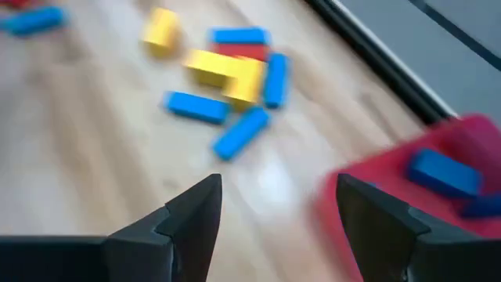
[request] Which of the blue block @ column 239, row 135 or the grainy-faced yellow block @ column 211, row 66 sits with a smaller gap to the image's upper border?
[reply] the grainy-faced yellow block
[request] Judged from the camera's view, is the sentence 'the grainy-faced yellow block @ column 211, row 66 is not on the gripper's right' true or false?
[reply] true
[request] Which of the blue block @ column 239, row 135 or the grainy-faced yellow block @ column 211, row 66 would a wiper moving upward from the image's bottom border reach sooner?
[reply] the blue block
